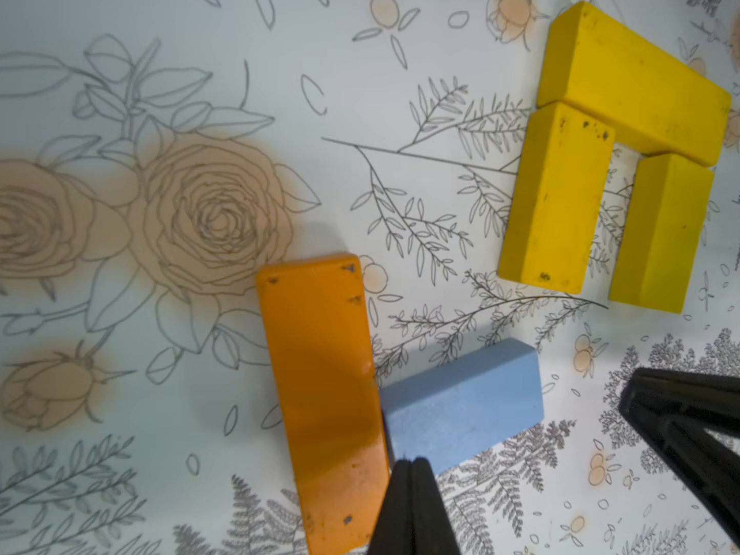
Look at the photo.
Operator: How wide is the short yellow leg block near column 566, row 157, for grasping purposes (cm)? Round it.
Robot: 3 cm
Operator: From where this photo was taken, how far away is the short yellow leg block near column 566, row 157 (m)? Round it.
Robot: 0.12 m
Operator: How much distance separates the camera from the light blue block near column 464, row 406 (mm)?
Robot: 118 mm
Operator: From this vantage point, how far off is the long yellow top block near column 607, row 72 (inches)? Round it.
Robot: 5 in
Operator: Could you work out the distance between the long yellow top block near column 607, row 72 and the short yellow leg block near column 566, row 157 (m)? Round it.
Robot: 0.03 m
